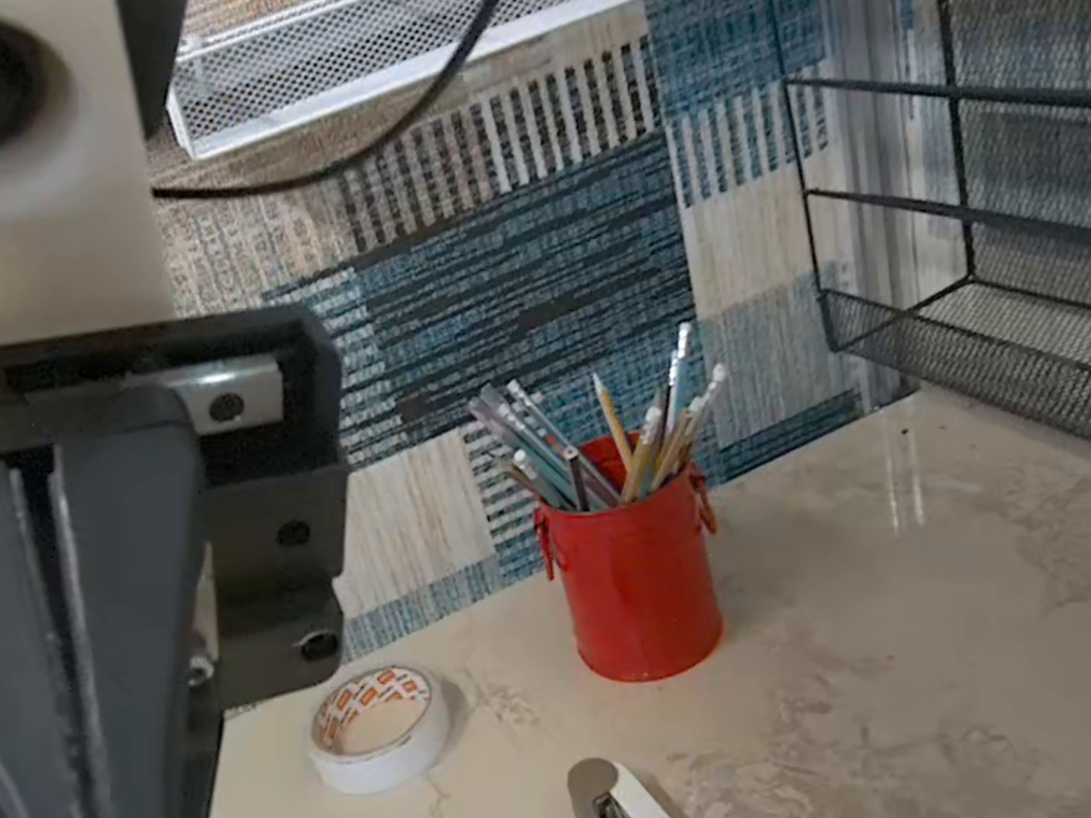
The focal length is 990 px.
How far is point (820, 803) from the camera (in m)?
0.49
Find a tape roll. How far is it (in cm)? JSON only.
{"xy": [381, 722], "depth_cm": 62.4}
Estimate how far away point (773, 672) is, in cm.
57.7
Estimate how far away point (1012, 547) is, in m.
0.60
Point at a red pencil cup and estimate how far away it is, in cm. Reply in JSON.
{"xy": [627, 556], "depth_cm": 57.0}
